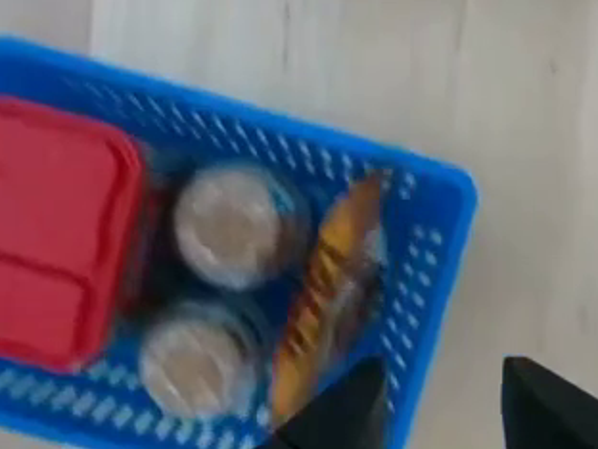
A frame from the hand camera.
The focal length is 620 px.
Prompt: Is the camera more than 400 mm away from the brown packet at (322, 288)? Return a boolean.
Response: false

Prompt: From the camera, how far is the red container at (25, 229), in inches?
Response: 6.6

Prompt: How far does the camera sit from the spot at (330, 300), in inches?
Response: 7.1

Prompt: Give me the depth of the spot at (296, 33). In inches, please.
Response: 9.6

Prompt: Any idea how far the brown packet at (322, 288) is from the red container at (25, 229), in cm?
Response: 7.9

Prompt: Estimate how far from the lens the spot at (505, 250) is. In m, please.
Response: 0.233

